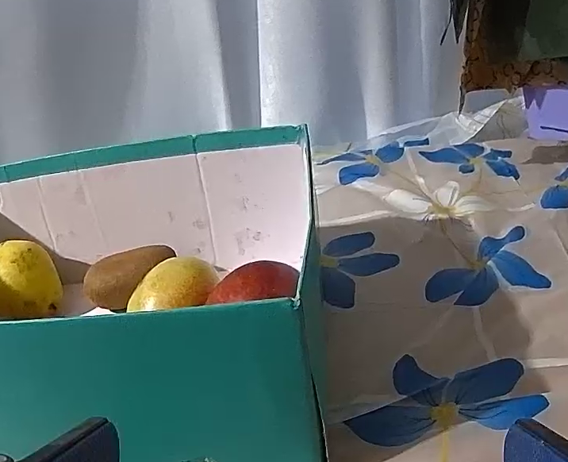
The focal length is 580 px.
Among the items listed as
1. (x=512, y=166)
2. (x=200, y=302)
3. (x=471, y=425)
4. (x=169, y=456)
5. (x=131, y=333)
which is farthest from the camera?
(x=512, y=166)

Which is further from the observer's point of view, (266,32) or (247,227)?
(266,32)

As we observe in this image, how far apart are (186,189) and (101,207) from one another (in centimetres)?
6.8

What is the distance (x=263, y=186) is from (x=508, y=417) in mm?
226

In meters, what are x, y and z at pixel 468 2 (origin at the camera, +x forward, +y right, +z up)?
(0.395, 0.132, 0.168)

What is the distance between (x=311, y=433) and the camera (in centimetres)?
24.5

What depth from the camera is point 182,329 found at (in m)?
0.219

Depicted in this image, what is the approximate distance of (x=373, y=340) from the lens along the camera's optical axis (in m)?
0.355

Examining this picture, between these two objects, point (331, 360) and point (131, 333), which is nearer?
point (131, 333)

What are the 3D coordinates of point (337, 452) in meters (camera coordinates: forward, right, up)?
(0.280, 0.026, -0.110)

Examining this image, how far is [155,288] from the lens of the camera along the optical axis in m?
0.336

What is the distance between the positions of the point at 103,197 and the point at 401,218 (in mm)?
241

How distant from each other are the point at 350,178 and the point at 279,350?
1.199ft

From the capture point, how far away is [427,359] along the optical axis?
13.05 inches

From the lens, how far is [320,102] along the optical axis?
2.067 feet

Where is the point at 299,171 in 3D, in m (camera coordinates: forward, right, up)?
(0.407, 0.011, 0.041)

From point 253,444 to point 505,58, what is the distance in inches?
14.21

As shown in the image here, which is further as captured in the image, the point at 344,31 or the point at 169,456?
the point at 344,31

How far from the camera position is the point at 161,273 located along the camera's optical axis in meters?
0.341

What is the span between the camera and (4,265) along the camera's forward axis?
39.4cm

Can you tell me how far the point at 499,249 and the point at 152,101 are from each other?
383mm

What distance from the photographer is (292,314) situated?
0.215 m

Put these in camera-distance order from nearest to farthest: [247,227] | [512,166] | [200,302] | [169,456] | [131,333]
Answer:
[131,333], [169,456], [200,302], [247,227], [512,166]
